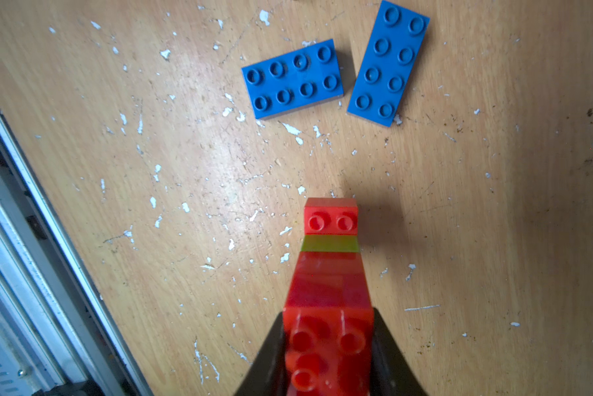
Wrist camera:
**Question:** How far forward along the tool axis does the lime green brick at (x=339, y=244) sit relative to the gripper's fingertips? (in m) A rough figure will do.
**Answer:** 0.03 m.

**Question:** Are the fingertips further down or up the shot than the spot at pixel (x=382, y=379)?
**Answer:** Up.

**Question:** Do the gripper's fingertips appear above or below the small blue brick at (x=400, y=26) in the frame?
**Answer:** Below.

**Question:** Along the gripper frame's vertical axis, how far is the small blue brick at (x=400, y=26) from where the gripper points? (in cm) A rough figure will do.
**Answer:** Up by 11 cm.

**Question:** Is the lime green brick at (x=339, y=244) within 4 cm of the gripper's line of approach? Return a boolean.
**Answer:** True

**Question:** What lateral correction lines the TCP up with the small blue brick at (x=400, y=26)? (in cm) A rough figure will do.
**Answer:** Right by 5 cm.

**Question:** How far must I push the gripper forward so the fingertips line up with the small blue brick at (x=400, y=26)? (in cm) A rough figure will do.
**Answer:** 10 cm.

